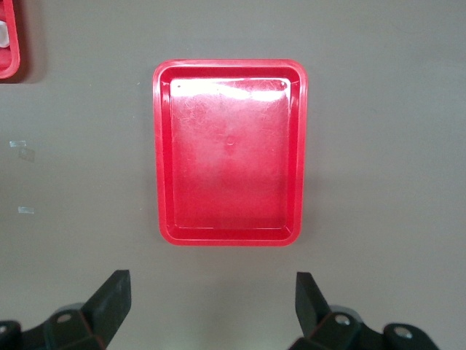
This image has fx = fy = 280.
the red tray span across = 0.263 m.
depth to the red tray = 0.478 m.
